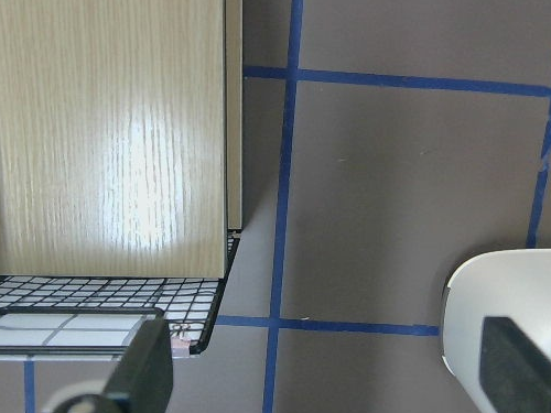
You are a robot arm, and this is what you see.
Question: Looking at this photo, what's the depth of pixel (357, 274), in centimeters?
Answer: 49.0 centimetres

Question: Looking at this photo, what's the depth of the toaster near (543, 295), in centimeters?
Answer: 40.3 centimetres

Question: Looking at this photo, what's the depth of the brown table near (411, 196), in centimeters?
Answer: 48.0 centimetres

